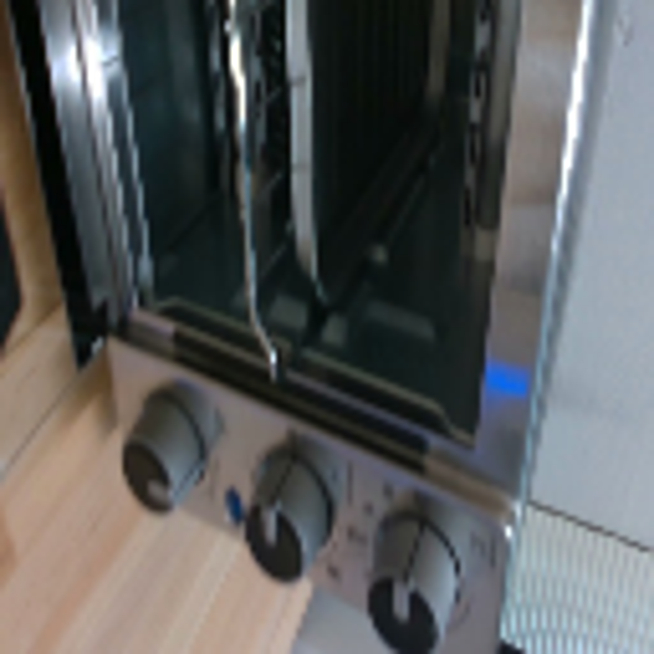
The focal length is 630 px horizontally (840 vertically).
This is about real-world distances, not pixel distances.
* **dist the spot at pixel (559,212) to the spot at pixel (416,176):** 18 cm
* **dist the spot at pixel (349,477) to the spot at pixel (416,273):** 9 cm
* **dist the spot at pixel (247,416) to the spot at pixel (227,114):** 15 cm
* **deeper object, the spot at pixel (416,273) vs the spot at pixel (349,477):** The spot at pixel (416,273)
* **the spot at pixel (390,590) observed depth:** 25 cm
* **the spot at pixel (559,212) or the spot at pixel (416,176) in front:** The spot at pixel (559,212)
